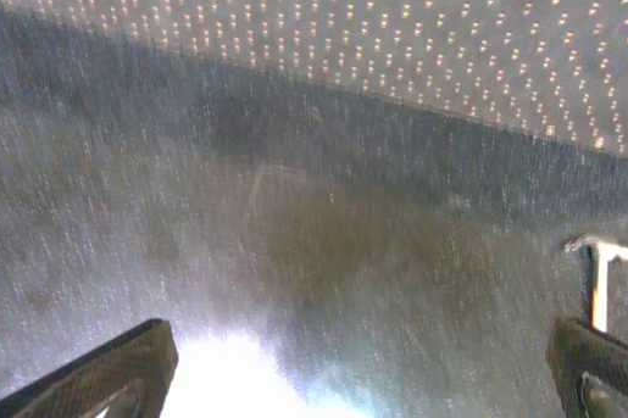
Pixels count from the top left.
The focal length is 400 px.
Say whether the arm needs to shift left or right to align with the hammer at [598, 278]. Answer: right
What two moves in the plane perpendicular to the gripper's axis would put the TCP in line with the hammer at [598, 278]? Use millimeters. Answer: right by 206 / down by 153
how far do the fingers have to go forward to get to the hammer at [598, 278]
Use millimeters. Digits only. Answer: 210
